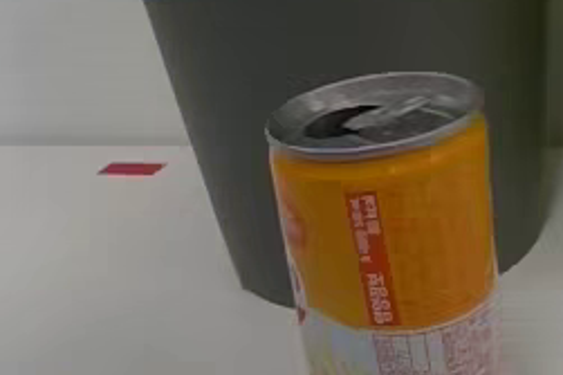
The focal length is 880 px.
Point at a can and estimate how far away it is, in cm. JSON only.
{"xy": [384, 218], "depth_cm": 19.2}
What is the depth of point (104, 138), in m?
0.648
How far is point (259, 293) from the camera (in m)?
0.404
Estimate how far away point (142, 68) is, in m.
0.610
